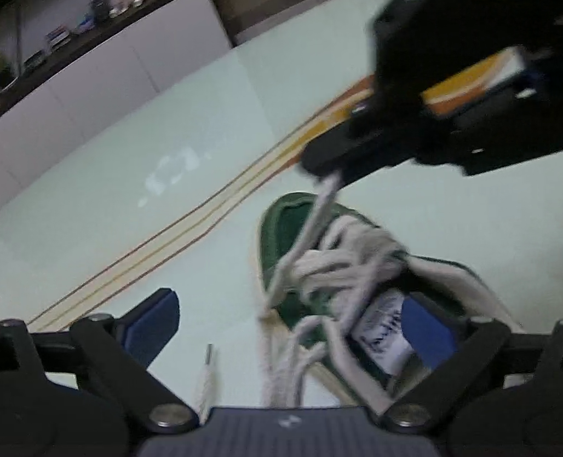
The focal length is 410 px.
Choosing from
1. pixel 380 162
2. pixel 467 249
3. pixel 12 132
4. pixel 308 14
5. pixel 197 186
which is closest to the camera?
pixel 380 162

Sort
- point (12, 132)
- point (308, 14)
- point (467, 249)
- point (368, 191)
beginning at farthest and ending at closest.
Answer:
point (12, 132) → point (308, 14) → point (368, 191) → point (467, 249)

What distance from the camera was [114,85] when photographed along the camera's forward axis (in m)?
1.526

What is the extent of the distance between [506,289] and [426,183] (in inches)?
4.44

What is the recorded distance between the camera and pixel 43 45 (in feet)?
5.130

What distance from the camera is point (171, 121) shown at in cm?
52.2

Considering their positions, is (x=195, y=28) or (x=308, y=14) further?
(x=195, y=28)

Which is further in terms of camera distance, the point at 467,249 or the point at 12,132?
the point at 12,132

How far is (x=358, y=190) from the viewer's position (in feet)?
1.086

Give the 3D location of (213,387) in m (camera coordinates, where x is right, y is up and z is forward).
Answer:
(-0.046, -0.108, 0.260)

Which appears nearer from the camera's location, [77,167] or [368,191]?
[368,191]

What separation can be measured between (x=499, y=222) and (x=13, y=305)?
1.607 ft

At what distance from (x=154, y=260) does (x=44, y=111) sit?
4.895 feet

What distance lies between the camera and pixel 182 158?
45.0cm

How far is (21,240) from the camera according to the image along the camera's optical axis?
18.61 inches

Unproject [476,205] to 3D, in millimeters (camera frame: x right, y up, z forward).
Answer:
(146, 16, 281)

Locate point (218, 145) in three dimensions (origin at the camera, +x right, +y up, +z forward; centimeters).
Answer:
(-7.0, 9.1, 44.2)

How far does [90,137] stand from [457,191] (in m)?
1.657

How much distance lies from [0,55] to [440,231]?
2.053 meters

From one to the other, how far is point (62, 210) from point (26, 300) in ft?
0.451

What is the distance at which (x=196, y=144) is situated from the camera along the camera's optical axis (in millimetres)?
459

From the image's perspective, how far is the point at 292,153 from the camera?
0.390 metres

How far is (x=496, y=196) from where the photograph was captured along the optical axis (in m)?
0.280
